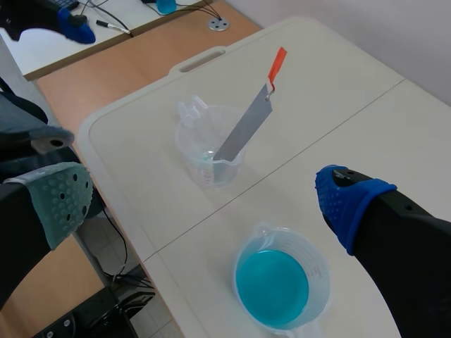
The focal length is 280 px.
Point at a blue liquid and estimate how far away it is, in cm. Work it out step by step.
Position in the image: (271, 279)
Endpoints: (248, 311), (297, 262)
Span in pixels = √((297 − 248)² + (311 − 262)²) = 69 px
Physical span ≈ 7.8 cm
Depth = focal length × physical span / span in pixels = 280 × 7.8 / 69 = 31.7 cm
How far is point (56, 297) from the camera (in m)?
0.523
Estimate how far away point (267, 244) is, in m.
0.309
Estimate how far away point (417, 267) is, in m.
0.069
